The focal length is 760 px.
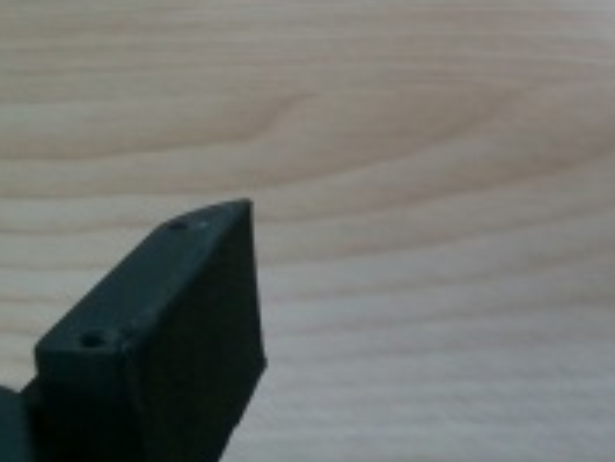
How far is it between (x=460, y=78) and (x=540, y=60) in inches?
0.74

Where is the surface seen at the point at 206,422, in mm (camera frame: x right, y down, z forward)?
(-10, 21, 86)

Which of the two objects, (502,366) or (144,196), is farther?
(144,196)

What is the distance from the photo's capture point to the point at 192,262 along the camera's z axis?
8.5cm

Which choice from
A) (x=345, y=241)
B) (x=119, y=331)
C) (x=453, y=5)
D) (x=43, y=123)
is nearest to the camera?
(x=119, y=331)

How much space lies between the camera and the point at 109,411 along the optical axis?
72 mm

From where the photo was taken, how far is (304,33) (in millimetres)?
197

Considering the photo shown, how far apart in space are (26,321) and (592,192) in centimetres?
12.2

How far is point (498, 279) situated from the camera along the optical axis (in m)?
0.140

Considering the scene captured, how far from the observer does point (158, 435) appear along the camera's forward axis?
0.246 feet

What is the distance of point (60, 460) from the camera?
0.243 ft

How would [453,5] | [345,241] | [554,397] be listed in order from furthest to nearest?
[453,5] → [345,241] → [554,397]

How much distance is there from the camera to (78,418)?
0.238 feet

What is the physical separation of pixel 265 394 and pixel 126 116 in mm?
89

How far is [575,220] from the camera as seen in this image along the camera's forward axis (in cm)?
14.1

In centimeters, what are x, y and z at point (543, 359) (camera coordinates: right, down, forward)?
(4.2, 2.3, 12.9)

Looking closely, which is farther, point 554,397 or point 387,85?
point 387,85

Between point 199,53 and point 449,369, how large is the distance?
11.4 centimetres

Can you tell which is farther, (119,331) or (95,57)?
(95,57)

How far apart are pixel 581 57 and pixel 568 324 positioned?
0.215 feet

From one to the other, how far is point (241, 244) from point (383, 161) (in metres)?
0.074

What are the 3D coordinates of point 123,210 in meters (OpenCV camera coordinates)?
(-0.041, -0.005, 0.184)

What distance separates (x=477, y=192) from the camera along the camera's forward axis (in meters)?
0.152
